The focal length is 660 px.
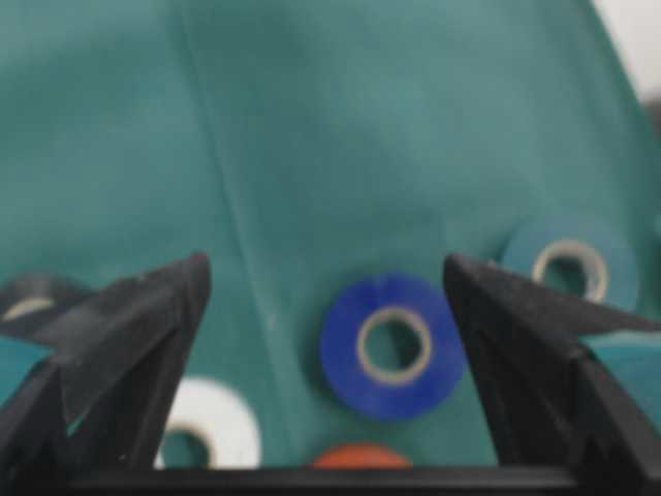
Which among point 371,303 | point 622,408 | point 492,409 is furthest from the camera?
point 371,303

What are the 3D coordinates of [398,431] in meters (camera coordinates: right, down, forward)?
(0.040, 0.100, 0.347)

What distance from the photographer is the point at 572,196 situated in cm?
36.6

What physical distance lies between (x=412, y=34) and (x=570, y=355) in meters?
0.32

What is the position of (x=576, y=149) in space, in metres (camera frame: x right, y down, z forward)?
(0.144, -0.053, 0.371)

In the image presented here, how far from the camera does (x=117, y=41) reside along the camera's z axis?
0.39 m

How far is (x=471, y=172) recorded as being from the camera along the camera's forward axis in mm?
370

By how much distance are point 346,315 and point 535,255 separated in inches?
4.10

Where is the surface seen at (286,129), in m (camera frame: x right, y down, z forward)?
(-0.020, -0.065, 0.376)

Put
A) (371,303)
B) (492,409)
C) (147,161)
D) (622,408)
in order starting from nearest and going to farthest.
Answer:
(622,408) → (492,409) → (371,303) → (147,161)

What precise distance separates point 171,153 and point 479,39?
19.1cm

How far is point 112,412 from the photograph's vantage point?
5.09 inches

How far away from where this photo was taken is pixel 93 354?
0.322ft

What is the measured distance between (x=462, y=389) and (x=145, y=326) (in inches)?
10.31

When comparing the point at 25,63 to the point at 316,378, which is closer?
the point at 316,378

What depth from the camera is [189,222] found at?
1.205 ft

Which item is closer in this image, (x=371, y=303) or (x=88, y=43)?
(x=371, y=303)

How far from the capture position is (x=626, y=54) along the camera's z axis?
381 millimetres

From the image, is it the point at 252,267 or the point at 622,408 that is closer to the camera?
the point at 622,408

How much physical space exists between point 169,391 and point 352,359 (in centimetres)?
20.7

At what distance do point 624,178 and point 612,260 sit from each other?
55 millimetres

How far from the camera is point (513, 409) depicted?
0.427 ft

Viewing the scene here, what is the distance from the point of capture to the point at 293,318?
0.36m
